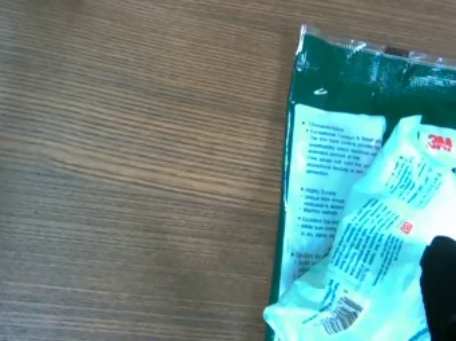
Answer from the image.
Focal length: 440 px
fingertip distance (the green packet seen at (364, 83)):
18.7 cm.
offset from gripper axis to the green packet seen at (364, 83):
Right 9.4 cm and down 2.4 cm.
